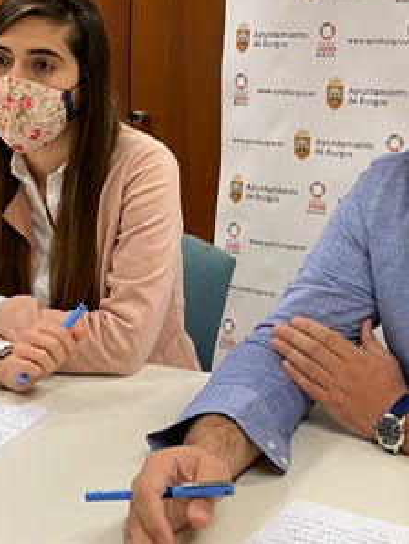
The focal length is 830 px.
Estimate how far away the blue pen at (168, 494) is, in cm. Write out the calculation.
Edges: (83, 496), (234, 489)
Physical size across the line of sight ≈ 18.8 cm
Size in pixels = √((234 - 83)² + (496 - 489)²) = 151 px
Distance = focal length × physical size / size in pixels = 830 × 18.8 / 151 = 103.3 cm
